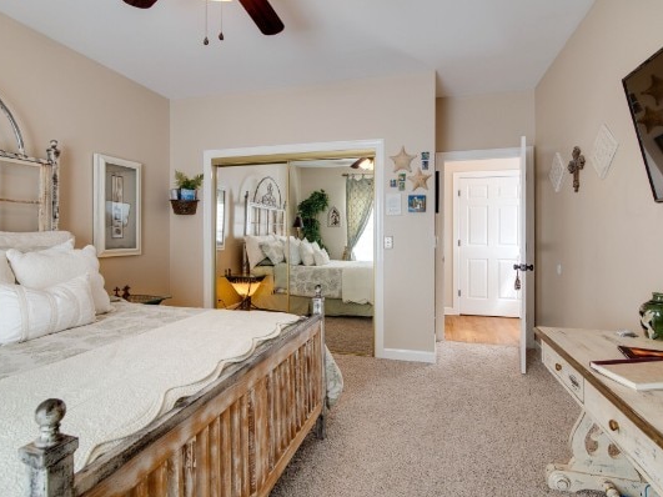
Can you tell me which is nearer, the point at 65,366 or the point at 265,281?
the point at 65,366

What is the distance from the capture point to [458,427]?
2260 millimetres

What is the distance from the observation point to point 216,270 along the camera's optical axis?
410 centimetres

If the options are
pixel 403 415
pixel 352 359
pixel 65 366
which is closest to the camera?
pixel 65 366

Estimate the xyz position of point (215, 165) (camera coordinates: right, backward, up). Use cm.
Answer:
(-126, -409, 90)

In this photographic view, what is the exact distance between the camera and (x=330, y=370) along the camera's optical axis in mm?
2270

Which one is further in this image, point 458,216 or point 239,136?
point 458,216

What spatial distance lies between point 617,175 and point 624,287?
0.64 meters

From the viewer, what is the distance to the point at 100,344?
1.65m

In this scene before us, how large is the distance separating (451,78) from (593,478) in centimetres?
328

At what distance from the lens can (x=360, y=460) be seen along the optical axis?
1940 mm

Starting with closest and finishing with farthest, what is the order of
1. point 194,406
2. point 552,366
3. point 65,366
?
point 194,406
point 65,366
point 552,366

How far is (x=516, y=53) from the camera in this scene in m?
3.07

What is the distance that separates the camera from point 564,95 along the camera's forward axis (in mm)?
2934

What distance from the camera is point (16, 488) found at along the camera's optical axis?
71 centimetres

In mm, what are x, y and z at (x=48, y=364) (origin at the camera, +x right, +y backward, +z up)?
(-1025, -1379, -418)

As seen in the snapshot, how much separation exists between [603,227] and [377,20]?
2.05 metres

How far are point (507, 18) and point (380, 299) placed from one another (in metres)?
2.44

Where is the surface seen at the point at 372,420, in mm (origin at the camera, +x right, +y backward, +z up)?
(261, -2351, -1084)

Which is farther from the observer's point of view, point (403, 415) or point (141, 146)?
point (141, 146)

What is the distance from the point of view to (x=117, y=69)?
11.3 feet

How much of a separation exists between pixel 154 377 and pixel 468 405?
2.15 meters

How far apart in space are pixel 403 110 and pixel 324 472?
2.98 meters
